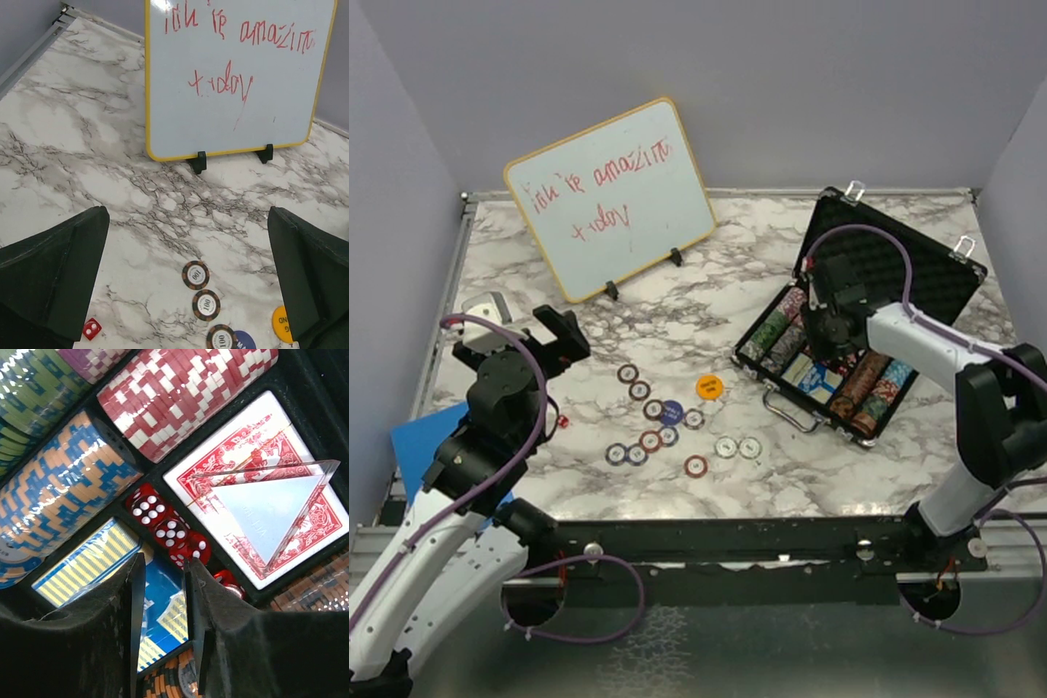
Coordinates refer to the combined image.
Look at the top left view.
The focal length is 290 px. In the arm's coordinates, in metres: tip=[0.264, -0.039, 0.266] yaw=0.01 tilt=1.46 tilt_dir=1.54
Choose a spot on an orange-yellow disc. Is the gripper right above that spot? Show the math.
Orange-yellow disc: at (281, 323)
Going straight down, the gripper lands at: (121, 300)
Offset right in the image ≈ 0.227 m
Offset up in the image ≈ -0.018 m
Image right, in the arm's axes = (cos(yaw), sin(yaw)) = (cos(0.01), sin(0.01)) = (1.000, 0.010)
Image up, in the arm's axes = (-sin(yaw), cos(yaw)) = (-0.010, 1.000)
Move = offset right · image right + offset up · image up = 0.227 · (1.000, 0.010) + (-0.018) · (-0.010, 1.000) = (0.227, -0.016) m
Target = tip + move = (0.264, -0.039) + (0.227, -0.016) = (0.491, -0.055) m
Length of the move = √(0.227² + (-0.016)²) = 0.228 m
Lined up (within 0.02 m)? 0.228 ≥ 0.02, so no
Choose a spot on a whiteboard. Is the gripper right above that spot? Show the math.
Whiteboard: at (234, 73)
Going straight down, the gripper lands at: (121, 300)
Offset right in the image ≈ 0.110 m
Offset up in the image ≈ 0.323 m
Image right, in the arm's axes = (cos(yaw), sin(yaw)) = (cos(0.01), sin(0.01)) = (1.000, 0.010)
Image up, in the arm's axes = (-sin(yaw), cos(yaw)) = (-0.010, 1.000)
Move = offset right · image right + offset up · image up = 0.110 · (1.000, 0.010) + 0.323 · (-0.010, 1.000) = (0.107, 0.324) m
Target = tip + move = (0.264, -0.039) + (0.107, 0.324) = (0.371, 0.285) m
Length of the move = √(0.107² + 0.324²) = 0.341 m
Lined up (within 0.02 m)? 0.341 ≥ 0.02, so no
